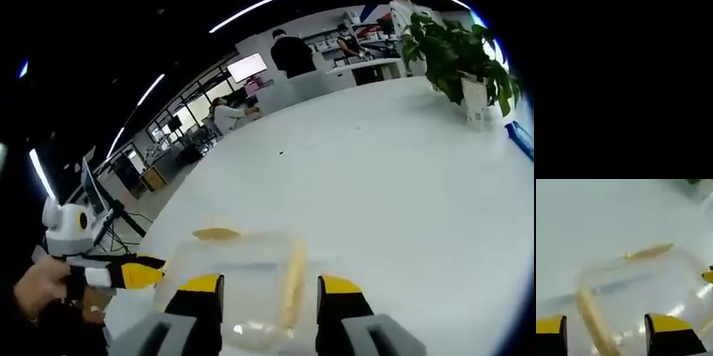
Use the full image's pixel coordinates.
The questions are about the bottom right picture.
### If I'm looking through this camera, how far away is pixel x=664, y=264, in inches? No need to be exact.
12 inches

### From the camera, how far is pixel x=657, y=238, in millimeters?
353 millimeters

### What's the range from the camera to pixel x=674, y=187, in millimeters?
621 millimeters

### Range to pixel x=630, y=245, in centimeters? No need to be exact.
31 centimeters

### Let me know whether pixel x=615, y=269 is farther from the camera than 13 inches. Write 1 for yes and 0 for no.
0

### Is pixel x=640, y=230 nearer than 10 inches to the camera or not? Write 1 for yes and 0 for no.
0

